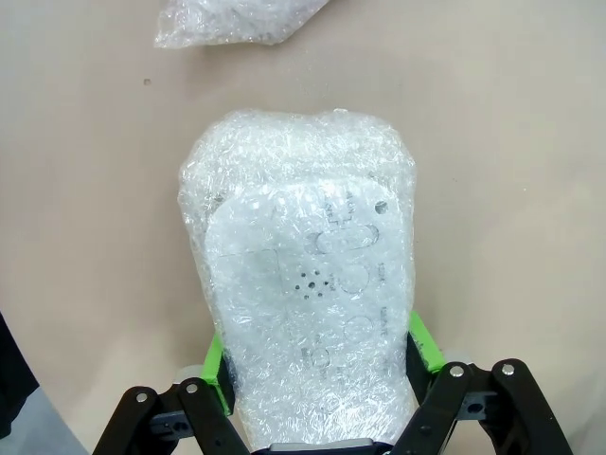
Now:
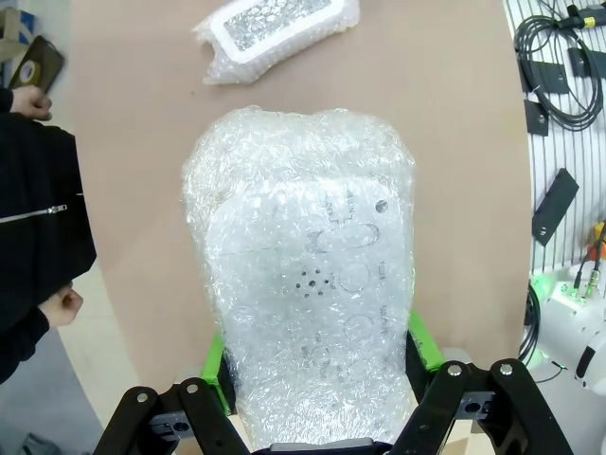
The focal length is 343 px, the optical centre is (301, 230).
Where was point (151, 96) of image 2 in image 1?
[61, 108]
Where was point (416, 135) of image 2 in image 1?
[591, 144]
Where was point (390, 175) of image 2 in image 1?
moved
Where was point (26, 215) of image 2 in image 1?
out of view
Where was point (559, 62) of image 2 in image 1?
out of view
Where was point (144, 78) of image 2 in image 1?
[45, 74]
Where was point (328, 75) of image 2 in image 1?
[448, 23]
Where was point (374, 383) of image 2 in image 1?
moved
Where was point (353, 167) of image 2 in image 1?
moved
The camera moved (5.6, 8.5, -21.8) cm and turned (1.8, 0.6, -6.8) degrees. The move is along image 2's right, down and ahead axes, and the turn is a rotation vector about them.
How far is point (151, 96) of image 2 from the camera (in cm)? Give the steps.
Same point in image 1: (61, 108)
Lens distortion: too large to triangulate
Depth by eye ≈ 36.7 cm
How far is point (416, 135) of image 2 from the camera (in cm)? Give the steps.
Same point in image 1: (591, 144)
Lens distortion: too large to triangulate
Depth by eye ≈ 38.0 cm
